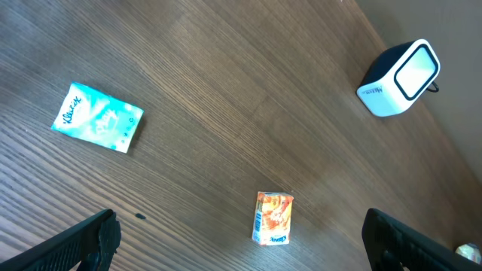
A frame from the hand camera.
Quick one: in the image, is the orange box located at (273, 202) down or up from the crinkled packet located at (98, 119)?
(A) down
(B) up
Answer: A
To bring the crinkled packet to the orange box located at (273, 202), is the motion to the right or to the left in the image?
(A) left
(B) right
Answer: B
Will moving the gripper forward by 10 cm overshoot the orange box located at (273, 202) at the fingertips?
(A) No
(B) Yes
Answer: A
